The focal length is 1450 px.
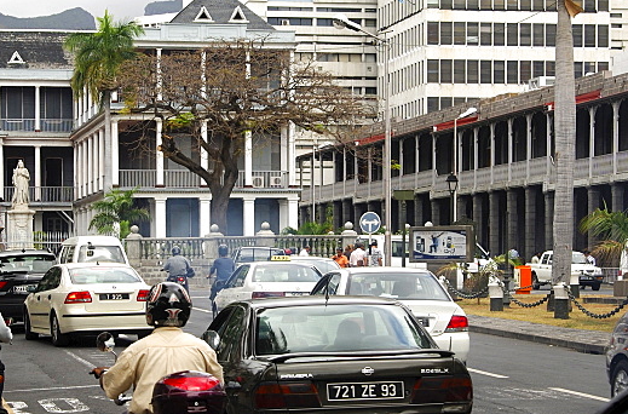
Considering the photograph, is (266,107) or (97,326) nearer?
(97,326)

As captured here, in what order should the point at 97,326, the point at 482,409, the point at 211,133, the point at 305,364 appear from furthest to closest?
1. the point at 211,133
2. the point at 97,326
3. the point at 482,409
4. the point at 305,364

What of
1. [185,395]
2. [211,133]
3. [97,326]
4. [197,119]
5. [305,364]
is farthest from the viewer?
[211,133]

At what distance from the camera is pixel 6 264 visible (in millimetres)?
31458

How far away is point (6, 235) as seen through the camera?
68391mm

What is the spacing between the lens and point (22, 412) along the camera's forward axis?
16160mm

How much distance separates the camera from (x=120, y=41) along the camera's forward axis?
69841 millimetres

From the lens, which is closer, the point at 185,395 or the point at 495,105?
the point at 185,395

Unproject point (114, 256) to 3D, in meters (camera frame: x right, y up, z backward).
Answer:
(-5.34, -1.31, -38.56)

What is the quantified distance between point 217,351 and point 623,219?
22.8m

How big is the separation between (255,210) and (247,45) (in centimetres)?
1864

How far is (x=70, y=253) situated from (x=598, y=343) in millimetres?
17672

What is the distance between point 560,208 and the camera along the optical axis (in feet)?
128

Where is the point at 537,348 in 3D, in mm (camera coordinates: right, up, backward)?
(4120, -2595, -26861)

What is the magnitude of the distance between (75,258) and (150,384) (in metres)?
29.9

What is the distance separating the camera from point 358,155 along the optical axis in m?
72.1

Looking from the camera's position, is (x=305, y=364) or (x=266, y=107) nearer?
(x=305, y=364)

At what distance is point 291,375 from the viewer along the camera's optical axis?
998 cm

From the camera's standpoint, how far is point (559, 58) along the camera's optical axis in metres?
38.5

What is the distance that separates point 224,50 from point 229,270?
2528cm

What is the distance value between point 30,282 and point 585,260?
1208 inches

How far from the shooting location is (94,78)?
70.1 metres

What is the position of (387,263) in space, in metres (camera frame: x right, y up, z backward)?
(2.45, -1.87, -48.28)
